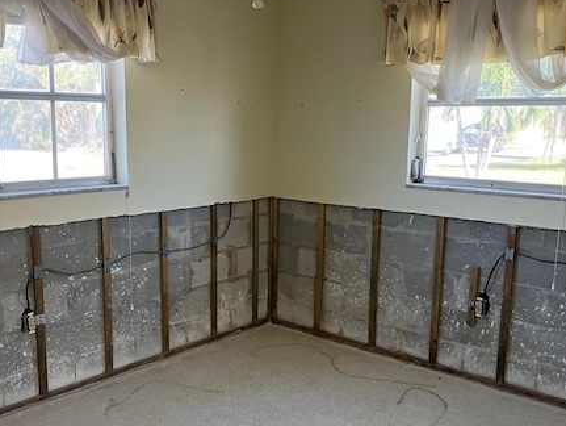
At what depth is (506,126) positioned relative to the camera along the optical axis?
3598 millimetres

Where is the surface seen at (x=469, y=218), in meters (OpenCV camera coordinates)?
(1.13, 0.04, 3.73)

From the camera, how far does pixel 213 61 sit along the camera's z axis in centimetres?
404

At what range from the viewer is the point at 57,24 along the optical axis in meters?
2.99

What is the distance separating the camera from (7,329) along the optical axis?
3131 millimetres

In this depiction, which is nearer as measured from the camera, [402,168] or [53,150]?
[53,150]

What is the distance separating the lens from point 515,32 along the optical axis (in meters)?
3.32

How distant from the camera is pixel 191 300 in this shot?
412 centimetres

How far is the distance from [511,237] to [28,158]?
2.76 meters

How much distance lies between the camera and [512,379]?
3.65 metres

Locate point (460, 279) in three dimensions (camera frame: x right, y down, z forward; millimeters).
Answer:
(1100, 415, 3806)

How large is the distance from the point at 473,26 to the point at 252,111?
5.27 ft

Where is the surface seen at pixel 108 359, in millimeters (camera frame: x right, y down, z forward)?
(-1074, 900, 3622)

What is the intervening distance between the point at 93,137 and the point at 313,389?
6.52 ft

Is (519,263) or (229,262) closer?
(519,263)

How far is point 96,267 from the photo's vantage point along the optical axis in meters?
3.52

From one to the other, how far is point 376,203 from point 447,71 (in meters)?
0.98

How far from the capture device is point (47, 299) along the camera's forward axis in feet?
10.8

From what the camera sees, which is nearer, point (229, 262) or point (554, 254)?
point (554, 254)

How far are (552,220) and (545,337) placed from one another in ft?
2.22

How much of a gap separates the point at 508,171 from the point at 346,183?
108 cm
